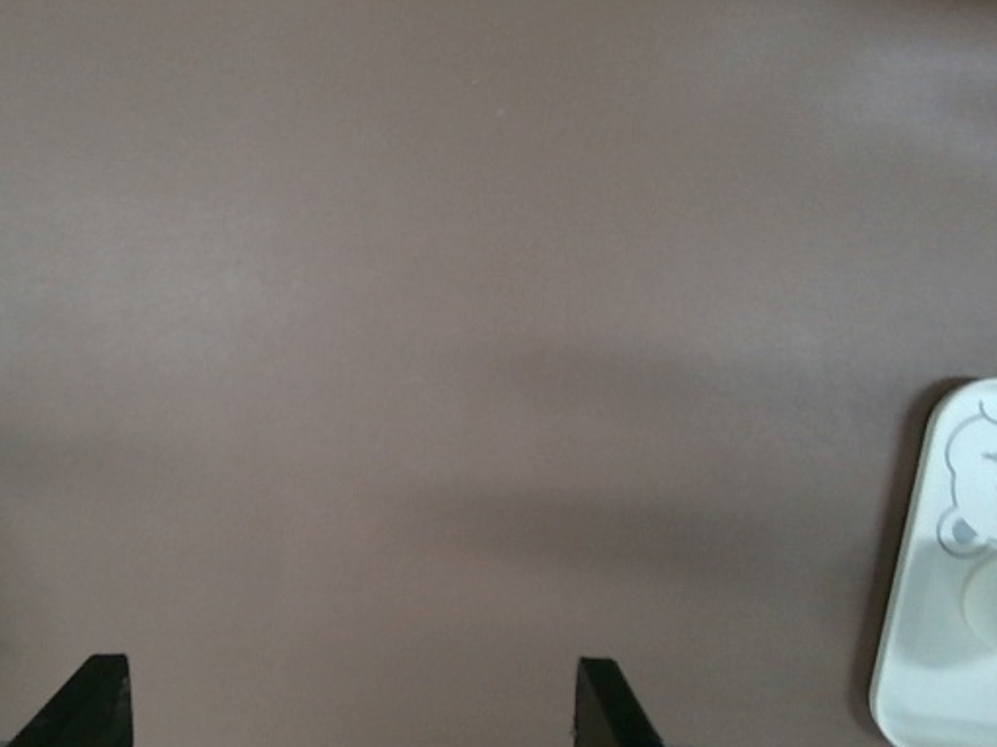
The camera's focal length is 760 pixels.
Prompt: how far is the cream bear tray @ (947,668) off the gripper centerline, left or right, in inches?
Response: 12.9 right

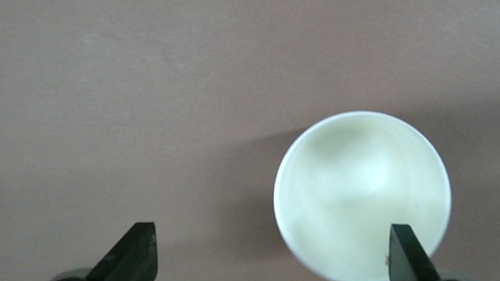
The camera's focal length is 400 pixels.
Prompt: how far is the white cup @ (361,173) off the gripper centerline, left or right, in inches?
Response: 2.0 right

